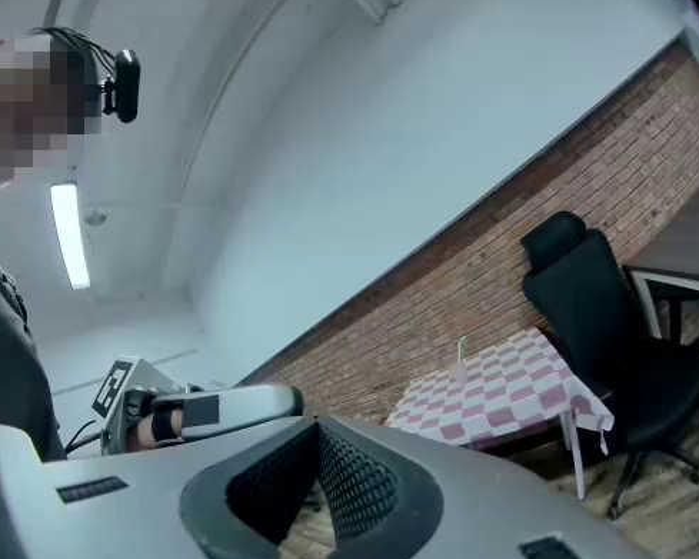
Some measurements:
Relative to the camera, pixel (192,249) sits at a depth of 2.36 metres.
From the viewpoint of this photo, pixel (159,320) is 2.36 metres away.
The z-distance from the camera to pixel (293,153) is 1.53 metres.
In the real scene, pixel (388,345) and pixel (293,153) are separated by 1.57 metres, point to point.
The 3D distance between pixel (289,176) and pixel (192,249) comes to 1.79 metres.
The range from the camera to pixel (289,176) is 1.57 metres.
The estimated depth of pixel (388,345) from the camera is 1.42 metres.
